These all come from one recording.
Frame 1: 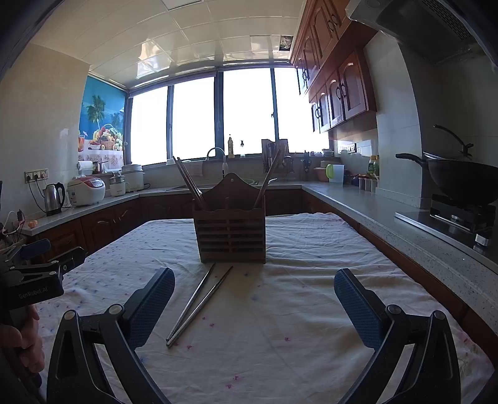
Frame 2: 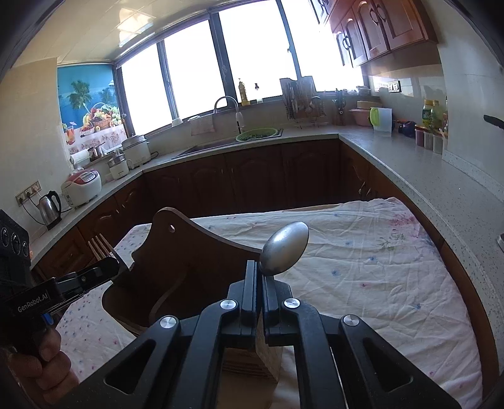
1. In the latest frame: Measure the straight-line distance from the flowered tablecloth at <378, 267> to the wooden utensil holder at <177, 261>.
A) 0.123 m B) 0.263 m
B)
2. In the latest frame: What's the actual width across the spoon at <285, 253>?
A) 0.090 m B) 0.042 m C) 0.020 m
C)
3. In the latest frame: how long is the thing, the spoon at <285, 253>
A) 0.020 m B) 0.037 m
B)
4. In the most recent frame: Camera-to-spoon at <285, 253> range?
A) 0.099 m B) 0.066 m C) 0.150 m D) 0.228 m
A)
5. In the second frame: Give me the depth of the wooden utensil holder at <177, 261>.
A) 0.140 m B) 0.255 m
A)
